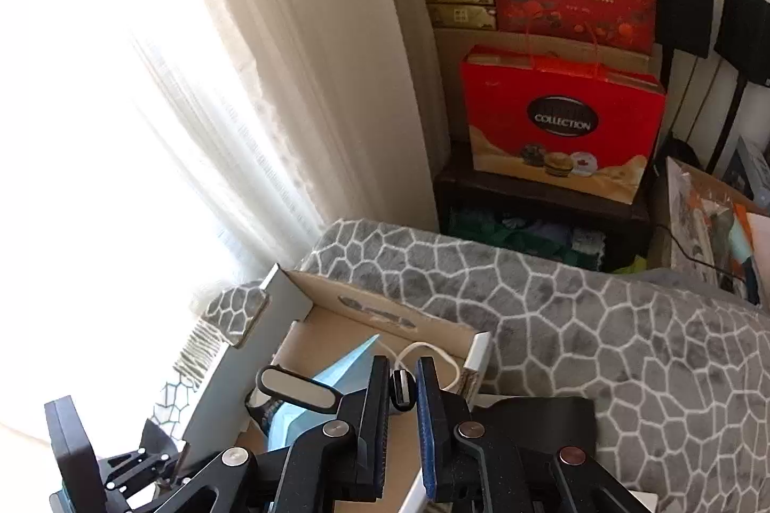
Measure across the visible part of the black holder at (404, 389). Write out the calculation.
Physical size ≈ 1.7 cm
Edge pixels: (402, 368), (402, 412)
Apparent size = 412 − 368 = 44 px
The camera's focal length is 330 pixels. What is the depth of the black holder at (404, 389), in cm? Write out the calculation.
Depth = focal length × physical size ÷ apparent size = 330 × 1.7 ÷ 44 = 12.8 cm
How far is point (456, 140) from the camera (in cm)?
66.5
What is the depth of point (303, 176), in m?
0.32
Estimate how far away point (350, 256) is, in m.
0.33
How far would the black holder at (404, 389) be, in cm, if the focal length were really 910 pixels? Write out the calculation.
Depth = focal length × physical size ÷ apparent size = 910 × 1.7 ÷ 44 = 35.2 cm
